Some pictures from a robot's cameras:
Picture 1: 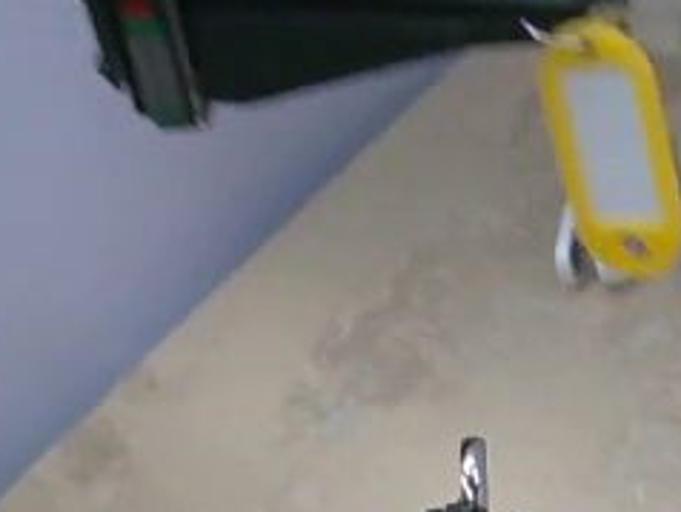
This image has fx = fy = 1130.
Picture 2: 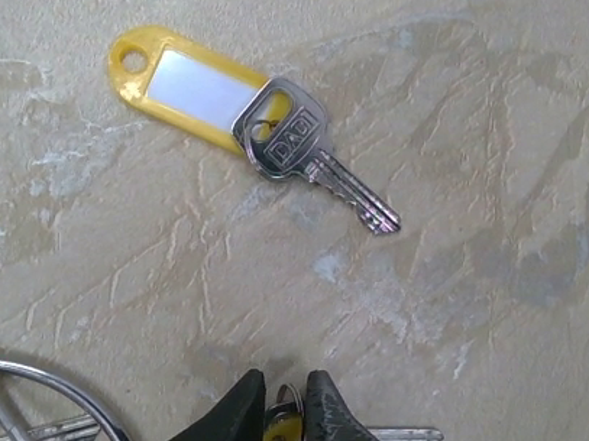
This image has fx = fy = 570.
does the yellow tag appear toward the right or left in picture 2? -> left
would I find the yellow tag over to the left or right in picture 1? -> right
